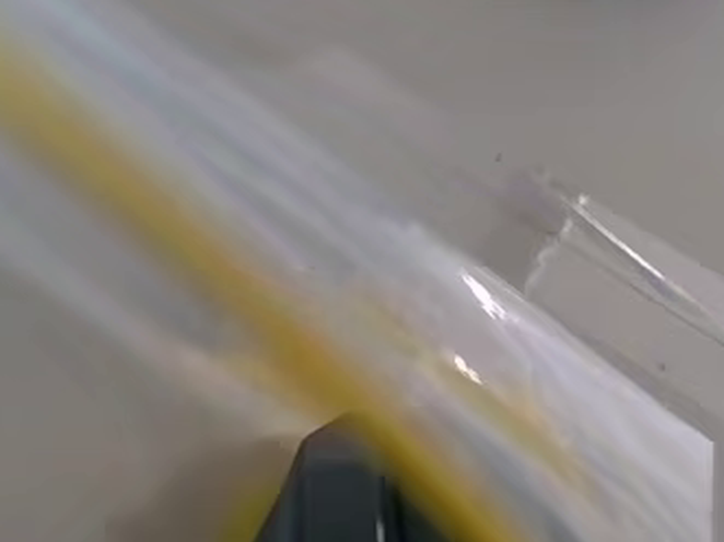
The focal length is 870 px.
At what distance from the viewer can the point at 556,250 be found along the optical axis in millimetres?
218

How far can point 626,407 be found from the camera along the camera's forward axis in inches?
6.09

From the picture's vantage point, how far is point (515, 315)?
16.4 centimetres

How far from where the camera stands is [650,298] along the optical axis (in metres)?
0.22

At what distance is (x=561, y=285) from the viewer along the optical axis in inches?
8.12

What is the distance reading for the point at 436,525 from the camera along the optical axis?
7.0cm

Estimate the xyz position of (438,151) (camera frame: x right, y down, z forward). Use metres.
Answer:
(0.020, -0.032, 0.240)

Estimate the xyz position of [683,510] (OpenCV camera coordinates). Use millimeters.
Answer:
(53, 39, 140)

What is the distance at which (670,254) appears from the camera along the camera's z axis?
23.7 cm

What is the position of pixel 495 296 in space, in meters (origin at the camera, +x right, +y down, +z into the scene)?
(0.025, 0.005, 0.167)

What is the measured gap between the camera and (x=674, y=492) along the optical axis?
0.467ft

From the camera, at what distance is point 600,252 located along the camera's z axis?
22.6cm
